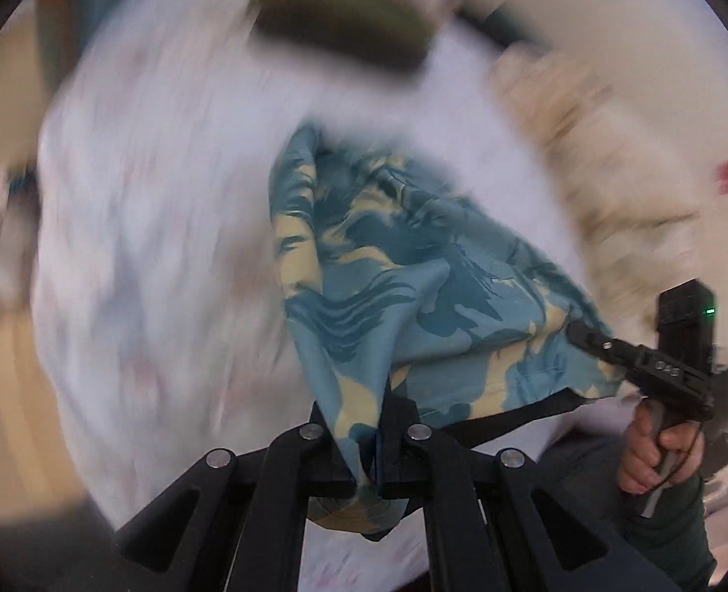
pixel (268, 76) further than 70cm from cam no
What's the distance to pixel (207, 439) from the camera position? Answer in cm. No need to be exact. 19cm
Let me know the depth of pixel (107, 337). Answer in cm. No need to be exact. 17cm
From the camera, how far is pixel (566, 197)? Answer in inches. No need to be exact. 25in
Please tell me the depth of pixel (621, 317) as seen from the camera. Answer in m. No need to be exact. 0.53m
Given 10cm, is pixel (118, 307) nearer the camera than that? no
